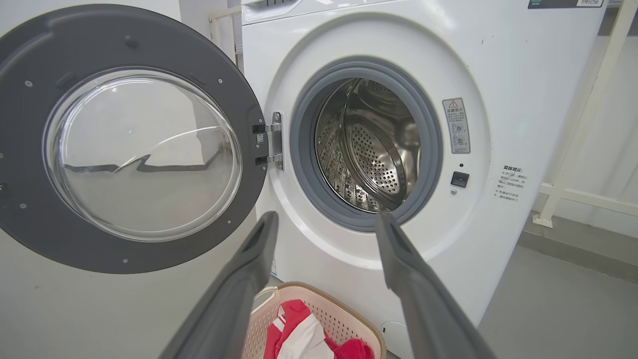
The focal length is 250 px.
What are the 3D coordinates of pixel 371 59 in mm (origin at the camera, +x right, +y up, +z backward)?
(84, 228, -393)

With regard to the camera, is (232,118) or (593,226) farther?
(593,226)

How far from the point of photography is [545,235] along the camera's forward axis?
3.082ft

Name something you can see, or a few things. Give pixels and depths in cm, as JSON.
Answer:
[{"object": "steel drum", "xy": [369, 144], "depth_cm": 82.0}, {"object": "basket", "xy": [339, 311], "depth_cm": 54.3}, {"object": "cream railing", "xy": [588, 125], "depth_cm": 83.6}, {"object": "white washing machine", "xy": [498, 60], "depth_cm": 28.3}]

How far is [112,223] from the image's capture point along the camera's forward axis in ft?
1.319

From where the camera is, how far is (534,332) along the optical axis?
0.639 m

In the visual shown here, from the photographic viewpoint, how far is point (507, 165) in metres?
0.310

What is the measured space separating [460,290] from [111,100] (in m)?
0.616

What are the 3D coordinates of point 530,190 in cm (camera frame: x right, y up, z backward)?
(26.9, 1.3, -30.5)

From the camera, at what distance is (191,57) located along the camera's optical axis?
40.3cm

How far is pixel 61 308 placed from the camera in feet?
2.106

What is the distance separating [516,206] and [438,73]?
211mm

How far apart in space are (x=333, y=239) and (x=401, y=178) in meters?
0.339

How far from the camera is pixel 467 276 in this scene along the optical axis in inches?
15.26

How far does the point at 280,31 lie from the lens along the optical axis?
459 mm

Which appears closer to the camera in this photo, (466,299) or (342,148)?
(466,299)

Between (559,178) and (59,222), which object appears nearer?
(59,222)

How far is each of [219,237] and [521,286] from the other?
3.097 feet
